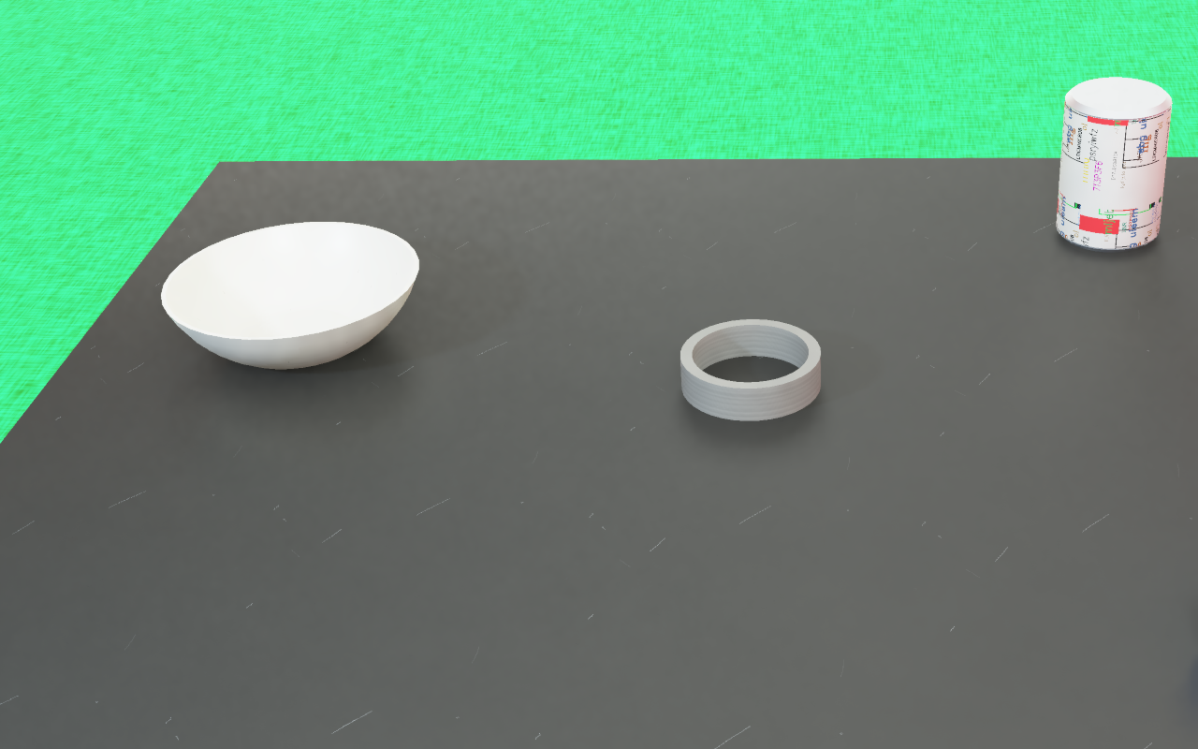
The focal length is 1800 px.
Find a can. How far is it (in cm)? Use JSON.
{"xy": [1113, 164], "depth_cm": 128.0}
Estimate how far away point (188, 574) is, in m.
1.043
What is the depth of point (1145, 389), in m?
1.151
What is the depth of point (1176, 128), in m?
3.518
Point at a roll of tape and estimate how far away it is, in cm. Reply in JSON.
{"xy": [751, 393], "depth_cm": 113.9}
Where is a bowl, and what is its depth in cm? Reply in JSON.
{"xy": [292, 292], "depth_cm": 132.4}
